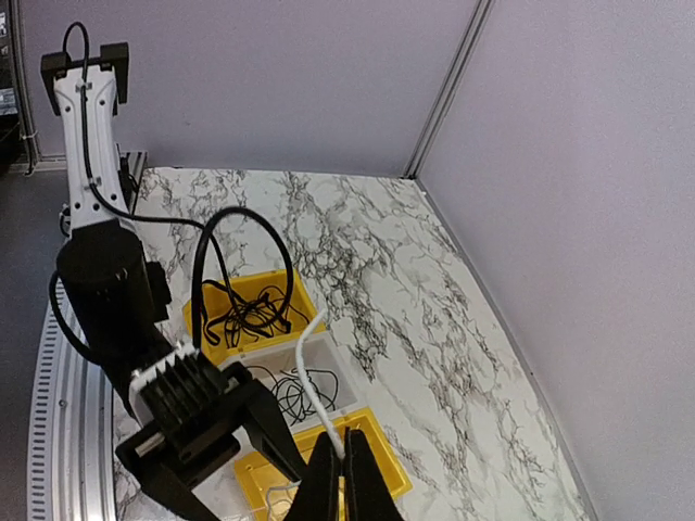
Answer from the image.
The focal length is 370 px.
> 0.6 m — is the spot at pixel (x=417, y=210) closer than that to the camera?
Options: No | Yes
No
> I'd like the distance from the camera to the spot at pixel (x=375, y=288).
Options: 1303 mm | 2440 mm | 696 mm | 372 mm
696 mm
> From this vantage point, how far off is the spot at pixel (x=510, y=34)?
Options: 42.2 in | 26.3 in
26.3 in
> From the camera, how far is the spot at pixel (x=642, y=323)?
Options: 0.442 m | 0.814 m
0.442 m
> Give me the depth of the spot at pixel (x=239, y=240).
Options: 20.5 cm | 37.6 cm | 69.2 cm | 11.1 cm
69.2 cm
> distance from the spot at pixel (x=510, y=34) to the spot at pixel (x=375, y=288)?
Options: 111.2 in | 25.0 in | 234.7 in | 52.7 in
25.0 in
